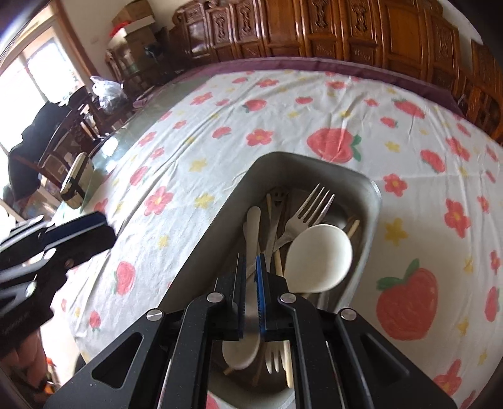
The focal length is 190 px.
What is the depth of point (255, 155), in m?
0.271
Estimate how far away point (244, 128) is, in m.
0.315
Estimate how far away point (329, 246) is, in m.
0.150
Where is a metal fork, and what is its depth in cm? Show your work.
Position in the image: (297, 223)
Edges: (285, 243), (329, 191)
Apparent size = sqrt((329 - 285)^2 + (243 - 191)^2) = 68 px
Actual size ≈ 6.5 cm
Distance = focal length * actual size / apparent size = 190 * 6.5 / 68 = 18.2 cm
